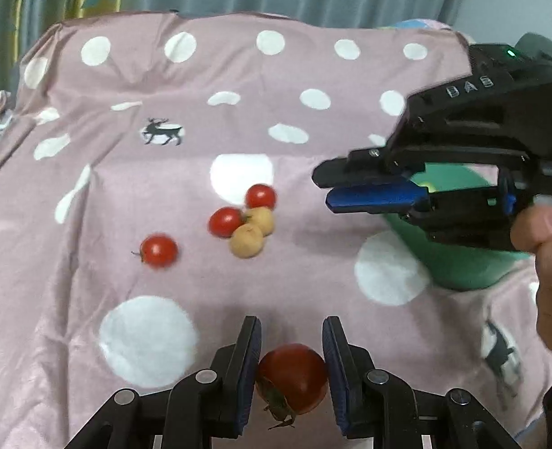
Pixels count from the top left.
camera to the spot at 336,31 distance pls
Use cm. Roughly 57.2 cm.
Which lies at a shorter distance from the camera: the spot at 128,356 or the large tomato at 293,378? The nearer one is the large tomato at 293,378.
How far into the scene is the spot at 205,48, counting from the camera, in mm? Around 485 mm.
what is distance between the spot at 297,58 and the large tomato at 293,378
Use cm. approx 63.7 cm
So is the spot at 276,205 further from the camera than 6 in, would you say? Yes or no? yes
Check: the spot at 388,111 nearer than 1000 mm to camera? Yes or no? yes
